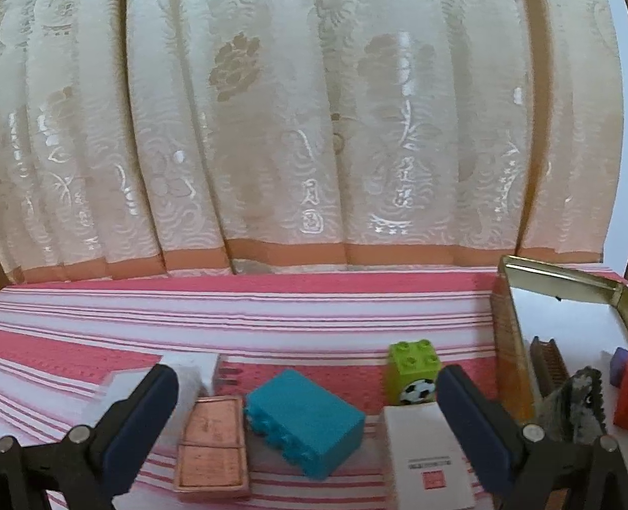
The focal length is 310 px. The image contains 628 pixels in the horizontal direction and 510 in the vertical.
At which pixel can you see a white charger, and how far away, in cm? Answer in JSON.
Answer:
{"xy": [200, 371], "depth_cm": 20.4}

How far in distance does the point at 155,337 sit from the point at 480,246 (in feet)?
1.417

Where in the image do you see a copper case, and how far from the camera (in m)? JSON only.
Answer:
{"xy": [213, 450], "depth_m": 0.146}

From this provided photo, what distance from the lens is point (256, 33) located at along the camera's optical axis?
0.280m

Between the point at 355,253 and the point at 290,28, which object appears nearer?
the point at 290,28

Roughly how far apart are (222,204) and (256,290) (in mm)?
123

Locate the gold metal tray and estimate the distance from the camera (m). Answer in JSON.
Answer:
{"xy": [509, 317], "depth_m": 0.222}

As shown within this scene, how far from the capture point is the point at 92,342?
256mm

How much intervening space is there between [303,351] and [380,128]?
0.262 metres

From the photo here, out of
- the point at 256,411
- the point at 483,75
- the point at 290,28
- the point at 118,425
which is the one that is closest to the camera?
the point at 118,425

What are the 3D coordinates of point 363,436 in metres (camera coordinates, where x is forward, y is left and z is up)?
(0.175, -0.033, -0.116)

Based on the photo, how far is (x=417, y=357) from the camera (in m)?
0.193

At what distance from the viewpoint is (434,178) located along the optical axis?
1.183ft

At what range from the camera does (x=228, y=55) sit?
0.310m

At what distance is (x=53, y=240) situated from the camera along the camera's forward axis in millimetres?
361

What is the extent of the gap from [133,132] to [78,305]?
235 millimetres

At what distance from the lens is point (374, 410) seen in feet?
0.643

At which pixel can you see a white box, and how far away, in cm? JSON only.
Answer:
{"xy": [427, 470], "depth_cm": 12.4}

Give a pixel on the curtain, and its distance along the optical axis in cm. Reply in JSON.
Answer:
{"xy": [264, 108], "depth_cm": 32.3}

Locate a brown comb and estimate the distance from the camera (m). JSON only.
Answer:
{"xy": [547, 363], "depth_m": 0.192}

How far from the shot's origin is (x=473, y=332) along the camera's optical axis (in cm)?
27.4

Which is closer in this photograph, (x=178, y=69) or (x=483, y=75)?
(x=178, y=69)

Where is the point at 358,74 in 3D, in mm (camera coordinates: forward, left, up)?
(317, -53, 211)
